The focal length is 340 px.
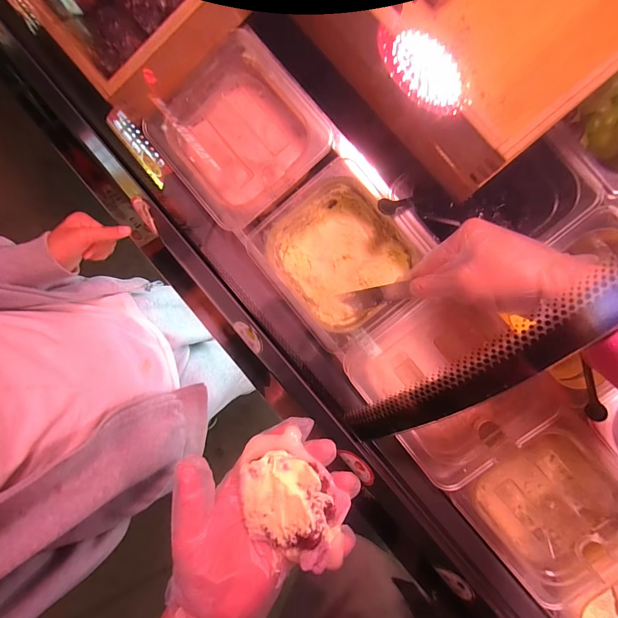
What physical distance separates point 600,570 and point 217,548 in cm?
40.9

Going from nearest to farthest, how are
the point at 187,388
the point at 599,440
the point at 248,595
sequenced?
the point at 248,595 < the point at 599,440 < the point at 187,388

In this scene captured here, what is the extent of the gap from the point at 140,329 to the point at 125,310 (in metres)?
0.038

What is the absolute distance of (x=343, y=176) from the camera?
1.232 ft

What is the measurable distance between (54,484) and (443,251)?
0.419 metres

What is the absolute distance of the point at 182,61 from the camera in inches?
14.18

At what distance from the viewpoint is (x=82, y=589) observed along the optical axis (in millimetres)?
1789

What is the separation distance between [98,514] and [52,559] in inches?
2.32

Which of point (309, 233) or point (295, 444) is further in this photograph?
point (309, 233)

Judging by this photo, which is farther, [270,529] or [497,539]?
[497,539]

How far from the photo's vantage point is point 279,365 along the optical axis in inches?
14.53

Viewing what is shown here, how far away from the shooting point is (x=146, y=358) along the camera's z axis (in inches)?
17.98

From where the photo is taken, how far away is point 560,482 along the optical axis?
1.258 ft

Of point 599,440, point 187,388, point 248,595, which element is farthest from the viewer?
point 187,388

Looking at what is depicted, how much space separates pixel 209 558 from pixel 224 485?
5.2cm

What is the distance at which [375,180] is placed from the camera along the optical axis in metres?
0.368

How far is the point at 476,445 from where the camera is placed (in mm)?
359

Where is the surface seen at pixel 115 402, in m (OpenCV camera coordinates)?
(-0.223, 0.108, 0.388)

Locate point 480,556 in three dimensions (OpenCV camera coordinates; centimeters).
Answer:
(19.5, 28.2, 38.4)

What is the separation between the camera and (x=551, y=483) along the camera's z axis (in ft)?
1.253

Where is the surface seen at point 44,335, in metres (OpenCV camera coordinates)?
(-0.272, 0.027, 0.347)

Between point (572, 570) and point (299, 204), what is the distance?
1.660 ft

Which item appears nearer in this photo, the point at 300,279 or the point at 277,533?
the point at 277,533
